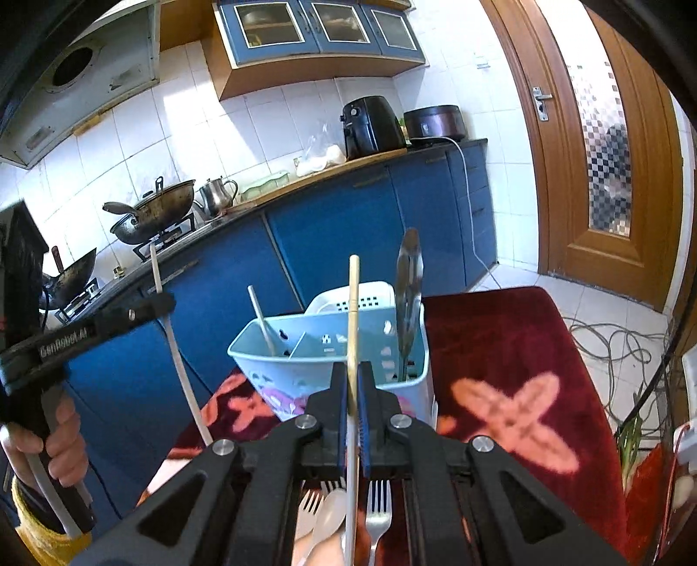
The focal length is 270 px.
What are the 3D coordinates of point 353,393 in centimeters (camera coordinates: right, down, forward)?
(0.2, 4.0, 11.2)

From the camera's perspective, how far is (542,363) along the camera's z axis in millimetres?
268

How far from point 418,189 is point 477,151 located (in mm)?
566

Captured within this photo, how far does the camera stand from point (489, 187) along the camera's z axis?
4.189 feet

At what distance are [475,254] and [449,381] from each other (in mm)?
1220

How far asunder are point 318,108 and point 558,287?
160.3cm

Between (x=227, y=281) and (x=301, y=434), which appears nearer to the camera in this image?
(x=301, y=434)

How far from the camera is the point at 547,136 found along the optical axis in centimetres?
82.9

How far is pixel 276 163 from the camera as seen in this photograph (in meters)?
1.093

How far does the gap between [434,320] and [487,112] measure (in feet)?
4.370

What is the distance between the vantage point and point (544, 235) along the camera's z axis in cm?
115.0

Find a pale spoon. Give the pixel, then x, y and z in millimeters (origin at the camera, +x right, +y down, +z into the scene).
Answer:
(329, 518), at (-18, 200, 186)

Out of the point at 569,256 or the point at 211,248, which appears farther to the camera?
the point at 569,256

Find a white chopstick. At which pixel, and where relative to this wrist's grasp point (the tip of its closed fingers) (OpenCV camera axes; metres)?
[260, 318], offset (-0.101, -0.018, 0.159)

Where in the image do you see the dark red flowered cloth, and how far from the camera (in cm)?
[514, 348], 30.7 cm

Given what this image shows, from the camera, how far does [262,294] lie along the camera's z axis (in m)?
0.717

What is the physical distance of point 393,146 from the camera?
1.022 m

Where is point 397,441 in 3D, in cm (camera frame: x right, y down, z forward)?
(1.5, 4.4, 7.5)

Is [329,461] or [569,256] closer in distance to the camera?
[329,461]

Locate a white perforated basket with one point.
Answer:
(362, 296)

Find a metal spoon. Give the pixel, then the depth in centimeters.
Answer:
[408, 279], 21.0 centimeters

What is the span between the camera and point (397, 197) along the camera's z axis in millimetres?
905
